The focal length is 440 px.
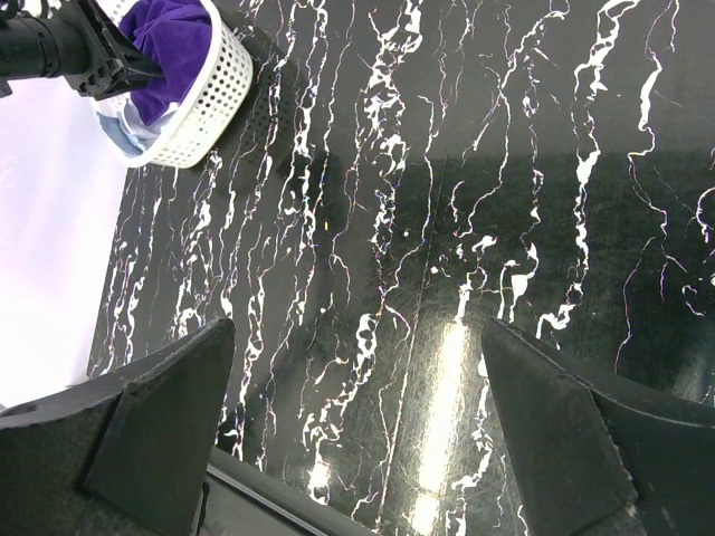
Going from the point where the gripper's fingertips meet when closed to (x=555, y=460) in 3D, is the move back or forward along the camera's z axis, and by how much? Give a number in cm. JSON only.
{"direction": "back", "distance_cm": 5.4}

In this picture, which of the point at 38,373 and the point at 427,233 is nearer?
the point at 427,233

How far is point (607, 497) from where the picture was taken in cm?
7.5

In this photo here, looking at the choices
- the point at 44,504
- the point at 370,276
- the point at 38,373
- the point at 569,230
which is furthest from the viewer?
the point at 38,373

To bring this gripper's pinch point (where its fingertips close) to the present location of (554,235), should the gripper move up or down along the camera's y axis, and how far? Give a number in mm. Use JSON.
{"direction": "up", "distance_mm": 51}

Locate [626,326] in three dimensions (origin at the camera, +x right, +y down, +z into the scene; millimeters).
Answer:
(199, 40, 326)

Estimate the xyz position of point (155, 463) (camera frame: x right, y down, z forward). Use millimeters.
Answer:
(-45, 41, 94)

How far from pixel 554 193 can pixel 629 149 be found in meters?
0.063

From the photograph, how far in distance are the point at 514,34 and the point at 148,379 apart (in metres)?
0.441

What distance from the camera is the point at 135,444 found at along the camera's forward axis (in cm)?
8.6

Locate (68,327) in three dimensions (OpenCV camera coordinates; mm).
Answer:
(-509, 95, 751)

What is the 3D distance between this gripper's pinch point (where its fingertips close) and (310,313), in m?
0.348

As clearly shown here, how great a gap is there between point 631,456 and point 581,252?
316 millimetres

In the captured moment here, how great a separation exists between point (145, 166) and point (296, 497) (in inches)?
22.28

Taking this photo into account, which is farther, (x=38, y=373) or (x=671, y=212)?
(x=38, y=373)

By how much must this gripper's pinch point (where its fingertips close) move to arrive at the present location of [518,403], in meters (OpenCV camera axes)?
(0.044, 0.016, -0.033)

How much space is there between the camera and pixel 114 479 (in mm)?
78

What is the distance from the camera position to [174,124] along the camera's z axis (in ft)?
1.753

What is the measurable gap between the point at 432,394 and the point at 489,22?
1.182 feet

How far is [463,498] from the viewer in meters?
0.374

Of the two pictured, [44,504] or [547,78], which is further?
[547,78]

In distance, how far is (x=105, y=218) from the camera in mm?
768

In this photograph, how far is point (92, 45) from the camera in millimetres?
488

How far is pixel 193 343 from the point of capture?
0.117 metres

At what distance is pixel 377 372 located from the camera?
17.16 inches

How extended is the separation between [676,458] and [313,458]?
0.450 meters

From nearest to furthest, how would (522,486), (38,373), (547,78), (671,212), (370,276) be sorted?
(522,486), (671,212), (547,78), (370,276), (38,373)
